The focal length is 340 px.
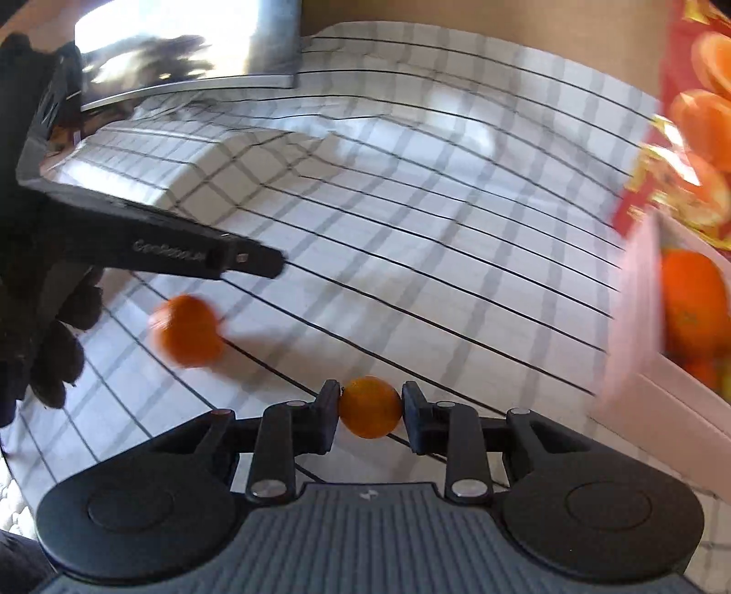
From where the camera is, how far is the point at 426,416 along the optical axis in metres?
0.098

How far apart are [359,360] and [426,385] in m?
0.041

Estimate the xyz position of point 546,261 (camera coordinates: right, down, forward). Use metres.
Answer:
(0.150, -0.040, 0.260)

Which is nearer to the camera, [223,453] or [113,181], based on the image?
[223,453]

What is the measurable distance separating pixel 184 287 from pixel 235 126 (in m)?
0.235

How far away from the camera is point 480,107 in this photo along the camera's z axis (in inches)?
12.01

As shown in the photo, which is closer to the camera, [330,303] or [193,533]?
[193,533]

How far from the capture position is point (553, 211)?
31.3 cm

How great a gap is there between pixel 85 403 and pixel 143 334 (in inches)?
2.68

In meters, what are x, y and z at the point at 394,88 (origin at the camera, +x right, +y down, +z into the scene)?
(0.029, -0.257, 0.339)

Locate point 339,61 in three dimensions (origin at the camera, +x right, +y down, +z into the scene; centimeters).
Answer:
(-3.9, -31.4, 35.0)

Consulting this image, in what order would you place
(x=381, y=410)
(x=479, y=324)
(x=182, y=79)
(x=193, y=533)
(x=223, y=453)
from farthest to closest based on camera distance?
(x=182, y=79) > (x=479, y=324) > (x=381, y=410) > (x=223, y=453) > (x=193, y=533)

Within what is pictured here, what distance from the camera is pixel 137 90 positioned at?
0.422 m

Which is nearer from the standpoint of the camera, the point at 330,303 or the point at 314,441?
the point at 314,441

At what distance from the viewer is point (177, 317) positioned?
6.13 inches

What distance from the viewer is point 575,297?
9.21 inches

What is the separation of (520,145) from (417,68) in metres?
0.153

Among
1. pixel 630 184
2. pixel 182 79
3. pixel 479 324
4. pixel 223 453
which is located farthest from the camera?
pixel 182 79

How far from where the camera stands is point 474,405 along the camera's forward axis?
178 mm

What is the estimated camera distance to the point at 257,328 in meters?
0.210

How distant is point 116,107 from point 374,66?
0.662 metres

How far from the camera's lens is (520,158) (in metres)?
0.307

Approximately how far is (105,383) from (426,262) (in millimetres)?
249
